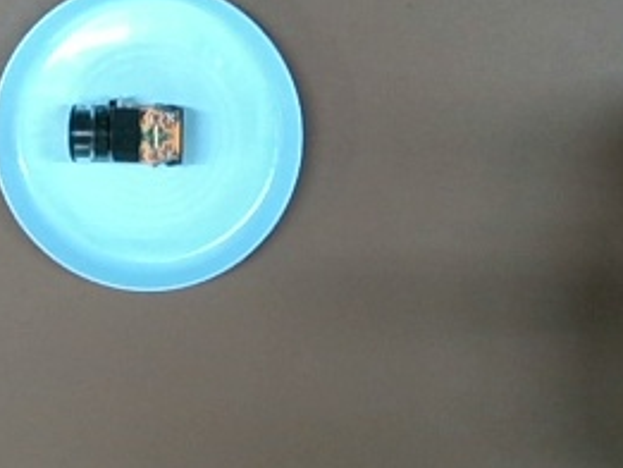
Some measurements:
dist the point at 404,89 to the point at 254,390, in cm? Approximately 21.0 centimeters.
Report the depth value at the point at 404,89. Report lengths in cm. 56.4 centimeters or so.
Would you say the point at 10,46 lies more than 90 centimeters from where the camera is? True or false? False.
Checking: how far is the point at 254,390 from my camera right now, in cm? Close to 59.3 centimeters.
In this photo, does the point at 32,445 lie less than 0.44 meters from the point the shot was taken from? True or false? False.
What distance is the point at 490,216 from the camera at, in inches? Its depth is about 22.9 inches.
